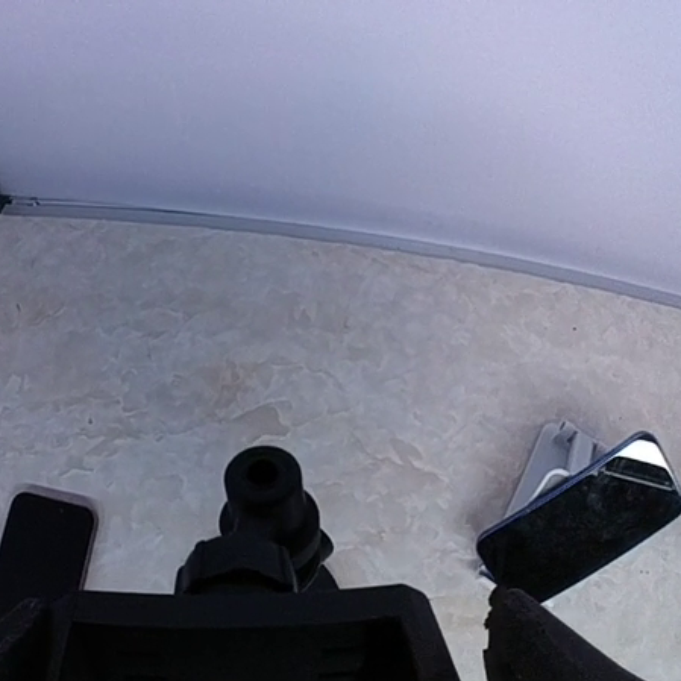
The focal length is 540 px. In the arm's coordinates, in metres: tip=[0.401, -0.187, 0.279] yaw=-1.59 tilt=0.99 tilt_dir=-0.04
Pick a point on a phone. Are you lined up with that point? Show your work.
Phone: at (625, 496)
Where the gripper would land, going straight down: (272, 630)
Offset right in the picture ≈ 0.244 m
Offset up in the picture ≈ 0.067 m
Picture right, in the arm's axes = (cos(yaw), sin(yaw)) = (cos(-1.59), sin(-1.59)) = (-0.019, -1.000)
Picture up, in the arm's axes = (-sin(yaw), cos(yaw)) = (1.000, -0.019)
Move = offset right × picture right + offset up × picture up = 0.244 × (-0.019, -1.000) + 0.067 × (1.000, -0.019) = (0.062, -0.245) m
Goal = tip + move = (0.401, -0.187) + (0.062, -0.245) = (0.463, -0.432) m
Distance to move = √(0.062² + (-0.245)²) = 0.253 m
Lined up (within 0.02 m)? 0.253 ≥ 0.02, so no
